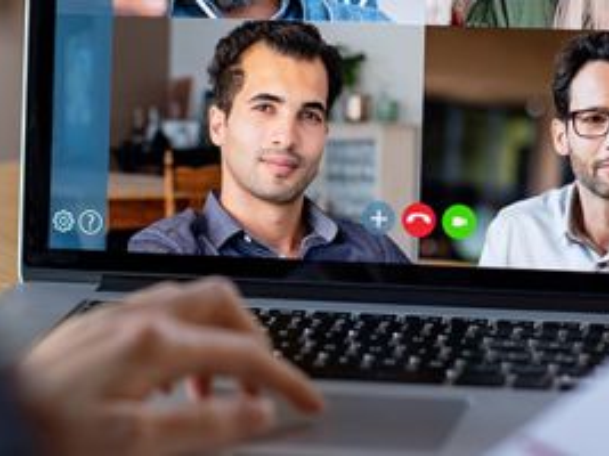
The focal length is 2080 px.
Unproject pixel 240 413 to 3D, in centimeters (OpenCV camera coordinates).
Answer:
(-2, 7, 79)

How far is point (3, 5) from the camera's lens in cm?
386

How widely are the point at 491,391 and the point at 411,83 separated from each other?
0.29 meters

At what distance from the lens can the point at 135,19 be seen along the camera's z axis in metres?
1.25

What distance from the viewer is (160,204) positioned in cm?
124

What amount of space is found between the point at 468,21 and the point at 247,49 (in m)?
0.13

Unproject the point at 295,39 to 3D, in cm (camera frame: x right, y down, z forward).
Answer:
(-1, -11, 123)

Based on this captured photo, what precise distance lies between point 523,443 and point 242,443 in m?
0.15

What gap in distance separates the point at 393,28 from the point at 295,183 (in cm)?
11

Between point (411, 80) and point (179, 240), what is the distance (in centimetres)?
17

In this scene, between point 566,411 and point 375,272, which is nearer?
point 566,411

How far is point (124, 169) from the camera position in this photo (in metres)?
1.25

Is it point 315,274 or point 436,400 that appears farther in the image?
point 315,274

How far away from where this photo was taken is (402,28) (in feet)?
3.99

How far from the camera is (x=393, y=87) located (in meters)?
1.21

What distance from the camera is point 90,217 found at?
126cm

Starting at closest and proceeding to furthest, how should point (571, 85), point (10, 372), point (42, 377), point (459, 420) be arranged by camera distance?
point (10, 372)
point (42, 377)
point (459, 420)
point (571, 85)

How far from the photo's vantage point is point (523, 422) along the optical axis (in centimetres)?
90

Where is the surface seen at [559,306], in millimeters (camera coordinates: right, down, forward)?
(148, 46, 1203)

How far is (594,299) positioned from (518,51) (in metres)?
0.15

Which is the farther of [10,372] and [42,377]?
[42,377]

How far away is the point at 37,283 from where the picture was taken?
4.12 feet

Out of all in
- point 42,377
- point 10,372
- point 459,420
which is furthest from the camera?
point 459,420
